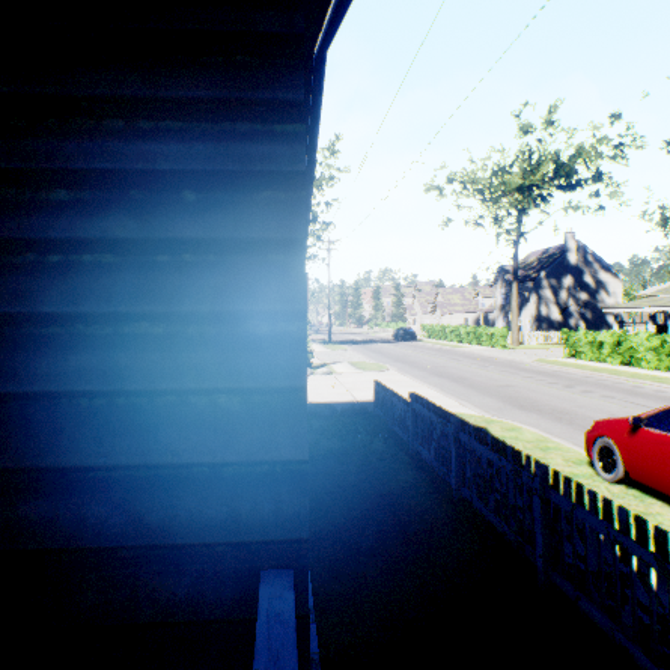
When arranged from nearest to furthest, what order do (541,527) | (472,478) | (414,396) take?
(541,527)
(472,478)
(414,396)

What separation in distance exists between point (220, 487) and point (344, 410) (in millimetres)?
12782

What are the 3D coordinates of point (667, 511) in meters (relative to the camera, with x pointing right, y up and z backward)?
(4.66, -2.43, -7.30)

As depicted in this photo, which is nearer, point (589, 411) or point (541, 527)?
point (541, 527)

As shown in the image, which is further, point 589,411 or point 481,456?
point 589,411

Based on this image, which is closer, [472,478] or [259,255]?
[259,255]

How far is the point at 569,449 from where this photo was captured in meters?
10.5

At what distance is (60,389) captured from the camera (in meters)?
1.49

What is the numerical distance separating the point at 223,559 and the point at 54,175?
1329 millimetres

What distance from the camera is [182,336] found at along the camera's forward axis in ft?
5.02

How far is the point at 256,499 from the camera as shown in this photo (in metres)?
1.58

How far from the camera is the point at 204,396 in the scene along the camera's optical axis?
155cm

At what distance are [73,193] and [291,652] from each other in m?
1.43

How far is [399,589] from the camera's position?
5.43 meters

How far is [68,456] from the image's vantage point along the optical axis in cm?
151

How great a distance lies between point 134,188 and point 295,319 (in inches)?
26.6

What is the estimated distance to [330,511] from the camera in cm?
747

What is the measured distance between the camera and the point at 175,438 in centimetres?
154

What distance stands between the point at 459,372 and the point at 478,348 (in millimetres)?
18164

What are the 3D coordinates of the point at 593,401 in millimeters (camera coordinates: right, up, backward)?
(8529, -2115, -16672)

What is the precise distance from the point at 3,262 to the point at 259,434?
0.97 metres

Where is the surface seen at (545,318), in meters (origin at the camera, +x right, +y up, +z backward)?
(23.53, 2.05, -55.25)

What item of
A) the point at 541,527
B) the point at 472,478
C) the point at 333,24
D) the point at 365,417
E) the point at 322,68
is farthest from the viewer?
the point at 365,417
